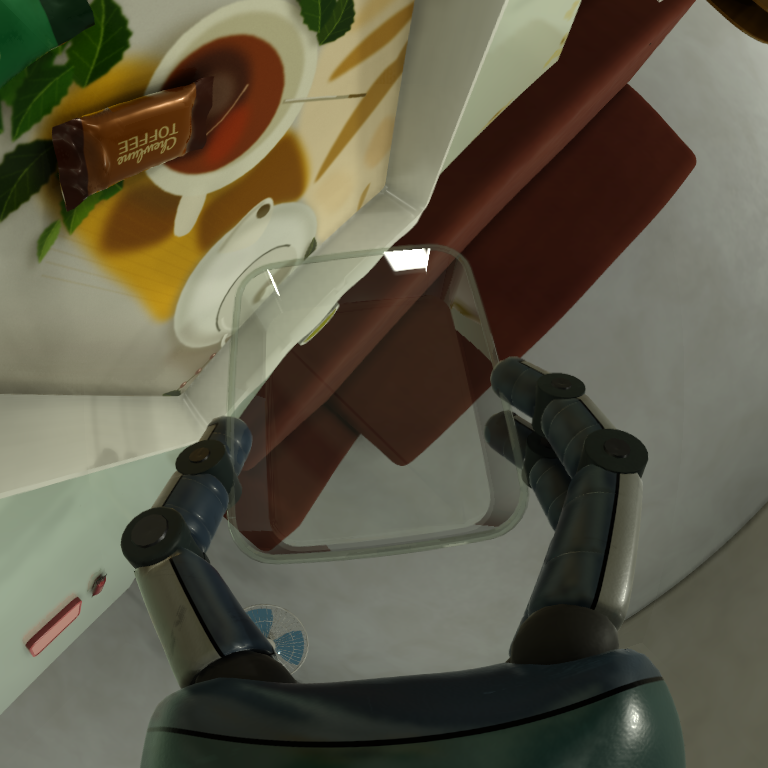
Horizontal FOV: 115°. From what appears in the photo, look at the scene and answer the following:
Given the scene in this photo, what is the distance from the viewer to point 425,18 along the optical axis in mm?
97

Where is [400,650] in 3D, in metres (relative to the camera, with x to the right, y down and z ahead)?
(0.101, 1.636, 1.953)

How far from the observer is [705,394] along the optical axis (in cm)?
124.0

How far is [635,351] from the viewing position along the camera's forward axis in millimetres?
1278

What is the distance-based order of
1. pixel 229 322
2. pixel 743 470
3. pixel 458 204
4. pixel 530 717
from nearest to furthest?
pixel 530 717 < pixel 229 322 < pixel 458 204 < pixel 743 470

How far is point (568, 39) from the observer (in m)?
0.445

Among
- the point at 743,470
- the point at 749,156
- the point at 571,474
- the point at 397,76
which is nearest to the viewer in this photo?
the point at 571,474

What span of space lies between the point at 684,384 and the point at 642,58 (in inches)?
48.79

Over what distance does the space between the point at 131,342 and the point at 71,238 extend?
0.229ft

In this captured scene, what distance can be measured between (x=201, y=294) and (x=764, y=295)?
2011 mm

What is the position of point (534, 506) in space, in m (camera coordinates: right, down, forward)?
(0.660, 0.537, 1.531)

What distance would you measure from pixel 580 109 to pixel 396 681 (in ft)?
2.648

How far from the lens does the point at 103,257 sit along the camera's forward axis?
0.291 feet

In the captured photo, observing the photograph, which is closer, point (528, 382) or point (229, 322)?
point (528, 382)

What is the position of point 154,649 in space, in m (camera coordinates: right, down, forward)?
(-1.529, 1.769, 1.789)

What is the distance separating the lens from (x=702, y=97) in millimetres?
892

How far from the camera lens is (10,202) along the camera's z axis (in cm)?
4.8

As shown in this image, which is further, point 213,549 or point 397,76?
point 213,549

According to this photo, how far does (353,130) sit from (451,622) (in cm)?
222.6

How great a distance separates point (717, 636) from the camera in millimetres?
1020

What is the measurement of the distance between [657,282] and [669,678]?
1834 millimetres

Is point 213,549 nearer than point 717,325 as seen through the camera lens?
No

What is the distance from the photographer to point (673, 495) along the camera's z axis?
54.22 inches
